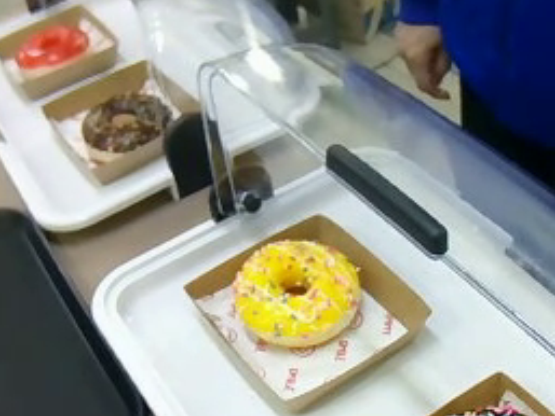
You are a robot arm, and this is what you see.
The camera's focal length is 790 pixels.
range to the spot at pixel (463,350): 54.9 centimetres
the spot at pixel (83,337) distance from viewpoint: 65.1 centimetres
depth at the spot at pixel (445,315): 57.7 centimetres
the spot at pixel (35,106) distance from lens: 91.6 centimetres
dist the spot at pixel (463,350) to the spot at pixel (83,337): 31.7 centimetres
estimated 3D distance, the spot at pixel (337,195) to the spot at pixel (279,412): 22.7 centimetres
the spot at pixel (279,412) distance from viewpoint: 55.3 centimetres
